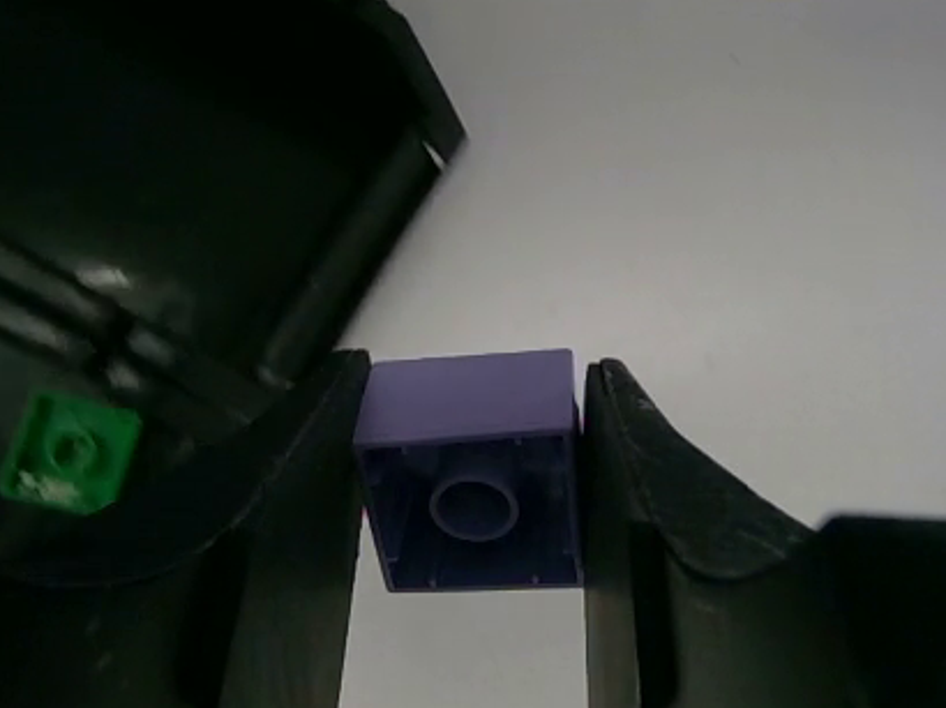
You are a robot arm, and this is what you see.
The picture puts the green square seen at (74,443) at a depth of 26.8 cm.
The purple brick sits 12.1 cm from the camera.
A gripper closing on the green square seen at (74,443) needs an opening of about 3.2 cm.
